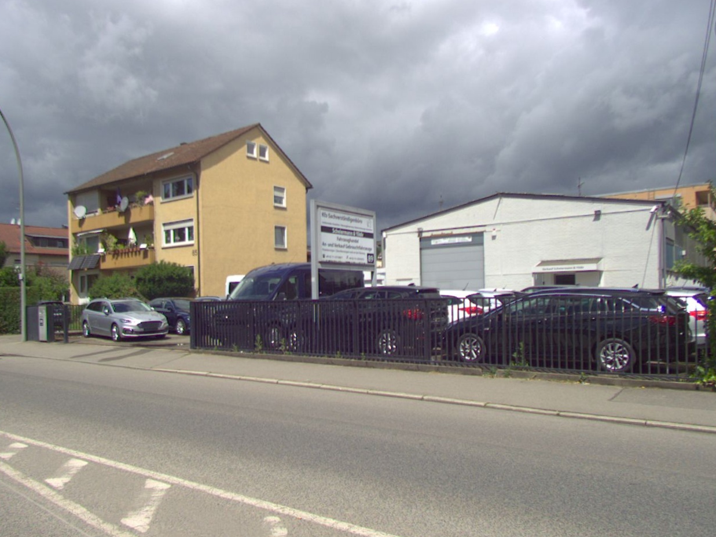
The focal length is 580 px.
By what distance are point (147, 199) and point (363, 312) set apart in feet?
98.6

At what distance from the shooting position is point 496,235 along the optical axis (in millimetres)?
32321

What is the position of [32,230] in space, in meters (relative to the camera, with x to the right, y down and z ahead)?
(-39.15, -4.56, 66.76)

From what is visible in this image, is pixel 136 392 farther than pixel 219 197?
No

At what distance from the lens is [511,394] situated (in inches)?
353

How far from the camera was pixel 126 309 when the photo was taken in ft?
71.9

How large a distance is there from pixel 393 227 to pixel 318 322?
74.8ft

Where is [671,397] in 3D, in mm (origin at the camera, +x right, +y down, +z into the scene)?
(4362, 1767, 8413)

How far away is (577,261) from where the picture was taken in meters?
29.9

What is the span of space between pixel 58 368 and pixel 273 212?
1013 inches

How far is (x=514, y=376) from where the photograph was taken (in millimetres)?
10283

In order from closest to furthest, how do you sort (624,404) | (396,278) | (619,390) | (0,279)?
(624,404)
(619,390)
(0,279)
(396,278)

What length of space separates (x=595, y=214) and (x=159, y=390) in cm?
2536

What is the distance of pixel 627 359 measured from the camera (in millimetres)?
10190

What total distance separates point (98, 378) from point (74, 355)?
573cm

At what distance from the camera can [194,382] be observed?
35.2 ft

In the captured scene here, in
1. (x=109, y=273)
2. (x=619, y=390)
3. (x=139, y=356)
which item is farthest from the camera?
(x=109, y=273)

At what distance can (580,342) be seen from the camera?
10137 mm

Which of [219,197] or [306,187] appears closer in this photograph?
[219,197]

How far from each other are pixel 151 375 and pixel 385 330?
208 inches

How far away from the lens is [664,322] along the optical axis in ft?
32.2

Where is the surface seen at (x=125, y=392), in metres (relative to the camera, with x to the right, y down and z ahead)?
(-3.89, 2.02, 9.31)

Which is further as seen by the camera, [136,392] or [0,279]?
[0,279]
